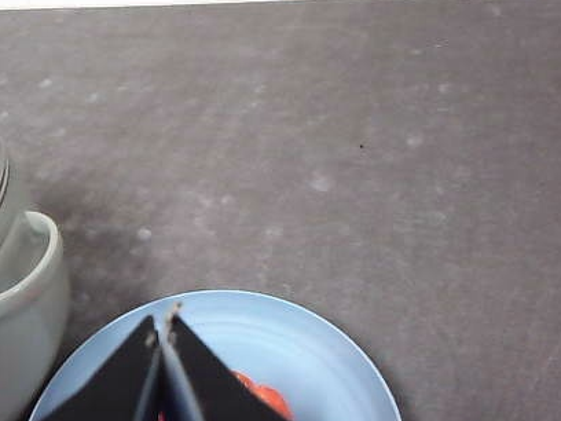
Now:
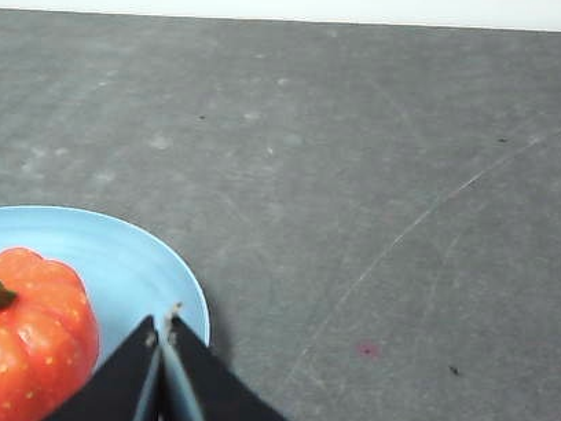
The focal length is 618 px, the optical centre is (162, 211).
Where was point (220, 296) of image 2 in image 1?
[405, 384]
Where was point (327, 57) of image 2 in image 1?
[493, 47]
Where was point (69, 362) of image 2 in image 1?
out of view
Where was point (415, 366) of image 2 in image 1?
out of view
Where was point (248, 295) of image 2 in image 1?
[433, 381]
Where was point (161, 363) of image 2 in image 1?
on the gripper
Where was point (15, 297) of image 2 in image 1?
out of view
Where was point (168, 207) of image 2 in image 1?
[340, 269]
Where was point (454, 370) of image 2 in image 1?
out of view
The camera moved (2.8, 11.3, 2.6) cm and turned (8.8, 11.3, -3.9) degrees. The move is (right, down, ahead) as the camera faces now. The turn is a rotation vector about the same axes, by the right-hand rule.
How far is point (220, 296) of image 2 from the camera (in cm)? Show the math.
Match in image 1: (405, 384)
Lens distortion: small
With the camera's turn undone = (405, 384) rotated by (-8.8, -11.3, 3.9) degrees = (267, 492)
Disparity in y = 492 - 296 = 196 px
Pixels from centre = 492 - 211 = 281 px
Depth = (focal length · move down - pixels from centre · move ahead) / disparity = (618 · 11.3 - 281 · 2.6) / 196 = (6983.4 - 730.6) / 196 = 6252.8 / 196 = 31.9 cm
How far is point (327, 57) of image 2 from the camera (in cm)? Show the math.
Match in image 1: (493, 47)
Lens distortion: small
With the camera's turn undone = (493, 47) rotated by (-8.8, -11.3, 3.9) degrees = (350, 171)
Disparity in y = 171 - 57 = 114 px
Pixels from centre = 171 - 211 = -40 px
Depth = (focal length · move down - pixels from centre · move ahead) / disparity = (618 · 11.3 - (-40) · 2.6) / 114 = (6983.4 - (-104)) / 114 = 7087.4 / 114 = 62.2 cm
